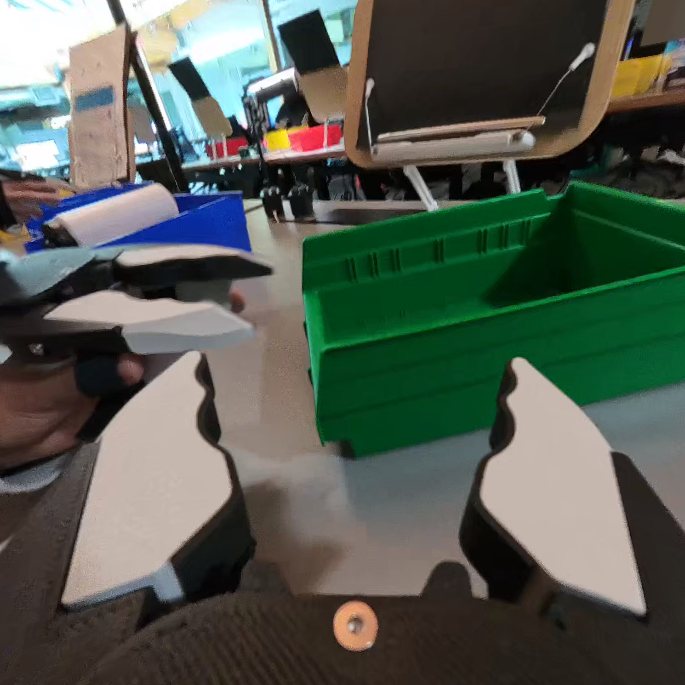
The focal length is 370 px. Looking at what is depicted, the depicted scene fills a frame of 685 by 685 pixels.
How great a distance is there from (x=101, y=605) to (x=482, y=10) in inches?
23.67

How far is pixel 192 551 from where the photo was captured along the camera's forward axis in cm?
6.2

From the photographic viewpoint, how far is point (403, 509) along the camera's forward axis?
0.704ft

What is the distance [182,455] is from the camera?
0.267 ft

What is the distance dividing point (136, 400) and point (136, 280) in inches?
5.92

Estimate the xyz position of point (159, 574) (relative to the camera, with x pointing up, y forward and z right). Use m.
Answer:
(-0.038, 0.058, -0.030)

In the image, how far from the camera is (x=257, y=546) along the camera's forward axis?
21.2 centimetres

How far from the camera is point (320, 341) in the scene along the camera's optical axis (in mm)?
308

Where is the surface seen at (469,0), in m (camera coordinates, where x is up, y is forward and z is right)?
(0.391, 0.454, 0.148)

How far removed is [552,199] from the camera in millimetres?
374

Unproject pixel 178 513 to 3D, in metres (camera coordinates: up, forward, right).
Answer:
(-0.032, 0.068, -0.031)

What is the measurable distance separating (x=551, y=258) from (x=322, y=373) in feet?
1.076

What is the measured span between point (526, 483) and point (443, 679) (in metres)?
0.043

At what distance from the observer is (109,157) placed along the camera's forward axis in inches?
49.27

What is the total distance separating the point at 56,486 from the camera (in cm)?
7.5

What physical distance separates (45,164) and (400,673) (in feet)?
22.110

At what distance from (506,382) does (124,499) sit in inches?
4.18

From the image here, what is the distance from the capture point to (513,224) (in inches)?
15.01
